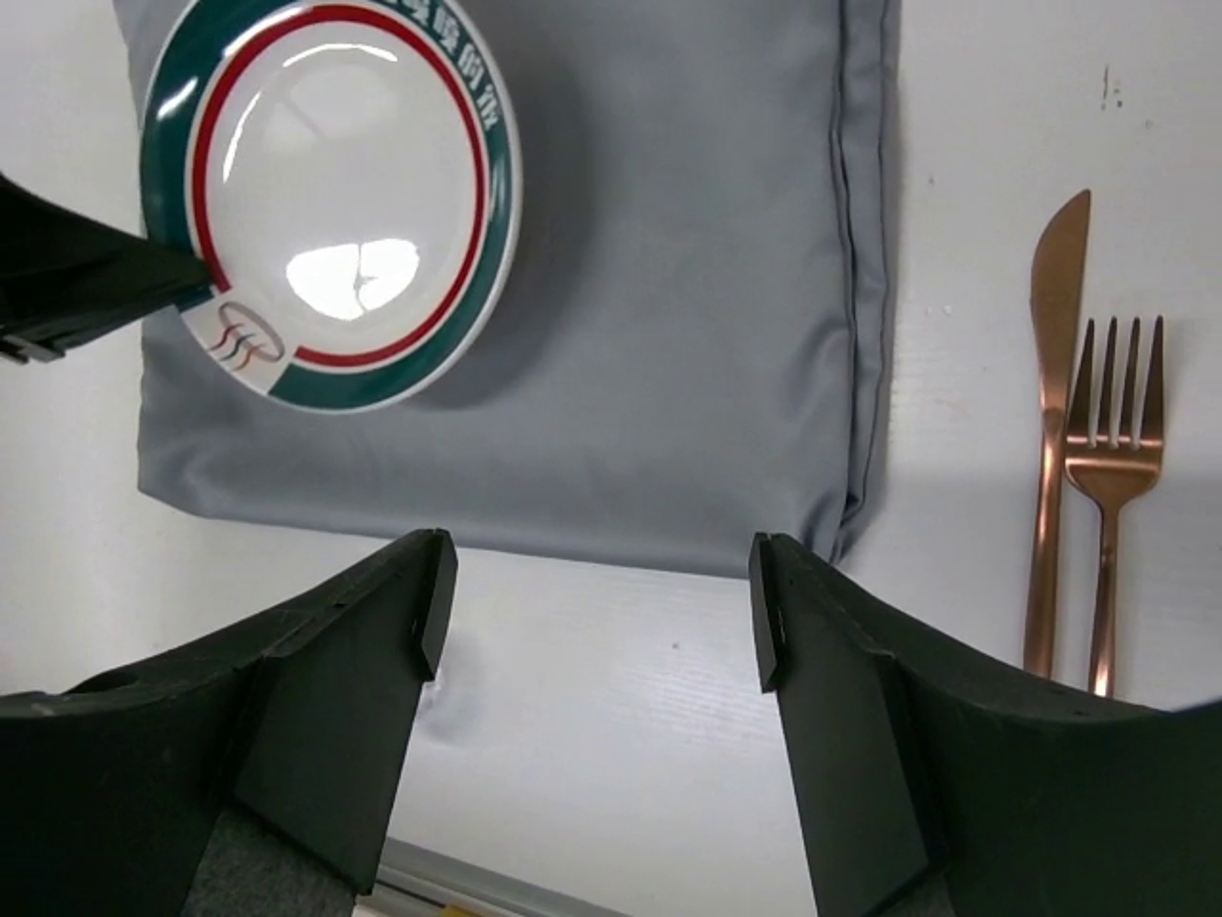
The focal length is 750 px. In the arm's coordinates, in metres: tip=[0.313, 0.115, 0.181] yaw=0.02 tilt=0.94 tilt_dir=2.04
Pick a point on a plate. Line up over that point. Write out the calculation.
Plate: at (329, 144)
Going straight down, the gripper lands at: (822, 484)
Error right in the picture ≈ -0.224 m
Error up in the picture ≈ 0.153 m
Picture right, in the arm's axes = (cos(yaw), sin(yaw)) = (cos(0.02), sin(0.02)) = (1.000, 0.020)
Picture up, in the arm's axes = (-sin(yaw), cos(yaw)) = (-0.020, 1.000)
Move = error right × picture right + error up × picture up = -0.224 × (1.000, 0.020) + 0.153 × (-0.020, 1.000) = (-0.227, 0.149) m
New position = tip + move = (0.313, 0.115) + (-0.227, 0.149) = (0.086, 0.264) m
Length of the move = √((-0.227)² + 0.149²) = 0.272 m
Lined up before the move (within 0.02 m)? 0.272 ≥ 0.02, so no
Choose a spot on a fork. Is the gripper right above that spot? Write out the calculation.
Fork: at (1114, 469)
Going straight down, the gripper lands at: (822, 484)
Error right in the picture ≈ 0.092 m
Error up in the picture ≈ 0.009 m
Picture right, in the arm's axes = (cos(yaw), sin(yaw)) = (cos(0.02), sin(0.02)) = (1.000, 0.020)
Picture up, in the arm's axes = (-sin(yaw), cos(yaw)) = (-0.020, 1.000)
Move = error right × picture right + error up × picture up = 0.092 × (1.000, 0.020) + 0.009 × (-0.020, 1.000) = (0.092, 0.011) m
New position = tip + move = (0.313, 0.115) + (0.092, 0.011) = (0.405, 0.126) m
Length of the move = √(0.092² + 0.011²) = 0.093 m
Lined up (within 0.02 m)? 0.093 ≥ 0.02, so no
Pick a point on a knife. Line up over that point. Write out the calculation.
Knife: at (1058, 266)
Going straight down, the gripper lands at: (822, 484)
Error right in the picture ≈ 0.075 m
Error up in the picture ≈ 0.076 m
Picture right, in the arm's axes = (cos(yaw), sin(yaw)) = (cos(0.02), sin(0.02)) = (1.000, 0.020)
Picture up, in the arm's axes = (-sin(yaw), cos(yaw)) = (-0.020, 1.000)
Move = error right × picture right + error up × picture up = 0.075 × (1.000, 0.020) + 0.076 × (-0.020, 1.000) = (0.073, 0.077) m
New position = tip + move = (0.313, 0.115) + (0.073, 0.077) = (0.386, 0.192) m
Length of the move = √(0.073² + 0.077²) = 0.106 m
Lined up before the move (within 0.02 m)? 0.106 ≥ 0.02, so no
